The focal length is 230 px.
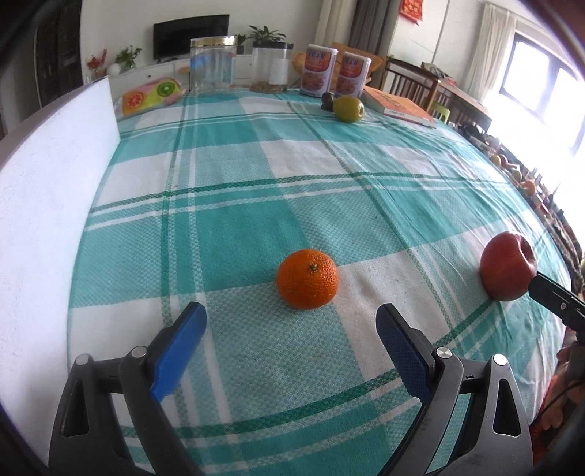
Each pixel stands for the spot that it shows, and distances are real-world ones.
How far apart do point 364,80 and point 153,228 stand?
50.7 centimetres

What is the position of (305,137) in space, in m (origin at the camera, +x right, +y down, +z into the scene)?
(0.020, -0.132, 0.262)

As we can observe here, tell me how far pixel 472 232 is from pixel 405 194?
0.328ft

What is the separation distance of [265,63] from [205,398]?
0.50 metres

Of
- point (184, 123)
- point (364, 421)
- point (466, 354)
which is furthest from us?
point (184, 123)

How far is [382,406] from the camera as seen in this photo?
0.09m

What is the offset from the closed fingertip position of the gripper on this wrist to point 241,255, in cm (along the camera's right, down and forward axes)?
(-3.1, -2.6, 1.3)

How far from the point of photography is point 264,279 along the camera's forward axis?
13.6 cm

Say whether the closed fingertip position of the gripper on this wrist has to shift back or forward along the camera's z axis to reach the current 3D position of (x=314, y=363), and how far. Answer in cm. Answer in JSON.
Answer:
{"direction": "back", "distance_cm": 2.3}

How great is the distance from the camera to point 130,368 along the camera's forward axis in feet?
0.18

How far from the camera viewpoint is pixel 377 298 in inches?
5.36

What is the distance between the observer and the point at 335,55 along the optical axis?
1.099 feet

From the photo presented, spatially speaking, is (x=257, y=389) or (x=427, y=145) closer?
(x=257, y=389)

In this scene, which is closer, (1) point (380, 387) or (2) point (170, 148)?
(1) point (380, 387)

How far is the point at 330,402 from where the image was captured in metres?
0.09

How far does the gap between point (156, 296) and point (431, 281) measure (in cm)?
19.4

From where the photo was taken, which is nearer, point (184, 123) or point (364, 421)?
point (364, 421)

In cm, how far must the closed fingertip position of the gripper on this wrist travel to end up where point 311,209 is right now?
7.9

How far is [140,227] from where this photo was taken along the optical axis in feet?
0.47

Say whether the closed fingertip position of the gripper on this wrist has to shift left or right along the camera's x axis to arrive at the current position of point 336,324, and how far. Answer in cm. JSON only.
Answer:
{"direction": "right", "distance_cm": 2.8}

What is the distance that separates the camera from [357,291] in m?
0.14

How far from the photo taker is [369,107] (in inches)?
17.07

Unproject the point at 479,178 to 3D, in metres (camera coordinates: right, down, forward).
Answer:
(0.378, -0.127, 0.319)

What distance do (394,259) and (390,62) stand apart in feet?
8.18

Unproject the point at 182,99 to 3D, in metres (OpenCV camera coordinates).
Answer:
(-0.203, -0.269, 0.329)

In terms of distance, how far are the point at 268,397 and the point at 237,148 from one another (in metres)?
0.23

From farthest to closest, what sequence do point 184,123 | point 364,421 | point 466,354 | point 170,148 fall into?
point 184,123 → point 170,148 → point 466,354 → point 364,421
